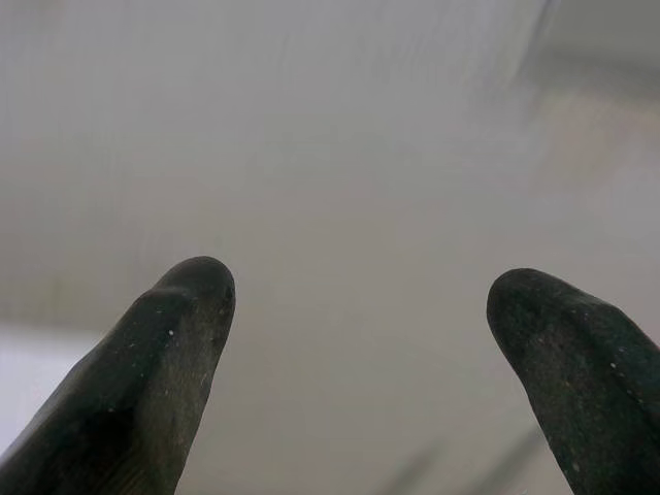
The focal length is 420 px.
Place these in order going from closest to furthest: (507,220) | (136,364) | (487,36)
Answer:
(136,364) → (487,36) → (507,220)

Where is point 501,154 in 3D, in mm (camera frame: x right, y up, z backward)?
(90, 50, -222)

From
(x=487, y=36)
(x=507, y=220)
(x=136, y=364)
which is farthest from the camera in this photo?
(x=507, y=220)

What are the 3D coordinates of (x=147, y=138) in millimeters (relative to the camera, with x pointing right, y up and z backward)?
(-106, 63, -239)

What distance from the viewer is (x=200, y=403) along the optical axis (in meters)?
0.08

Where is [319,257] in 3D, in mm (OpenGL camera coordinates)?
(-9, -6, -276)

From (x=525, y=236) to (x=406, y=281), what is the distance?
0.08 metres

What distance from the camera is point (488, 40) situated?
7.57 inches

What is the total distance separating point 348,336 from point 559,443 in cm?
24.1

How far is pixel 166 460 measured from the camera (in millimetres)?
66

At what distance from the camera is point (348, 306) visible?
29.7 centimetres

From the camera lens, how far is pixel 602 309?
74 millimetres

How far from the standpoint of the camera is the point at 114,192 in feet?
0.86

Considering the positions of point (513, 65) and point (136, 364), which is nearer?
point (136, 364)

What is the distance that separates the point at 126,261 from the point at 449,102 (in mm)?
236

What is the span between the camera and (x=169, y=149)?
24.1 cm

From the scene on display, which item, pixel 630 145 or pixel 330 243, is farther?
pixel 330 243

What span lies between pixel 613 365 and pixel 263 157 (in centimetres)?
20.7

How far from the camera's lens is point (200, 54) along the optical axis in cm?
20.9

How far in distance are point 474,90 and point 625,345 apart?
170 millimetres

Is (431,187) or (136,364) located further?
(431,187)

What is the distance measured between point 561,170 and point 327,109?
13.0 cm

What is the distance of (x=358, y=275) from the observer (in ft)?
0.92
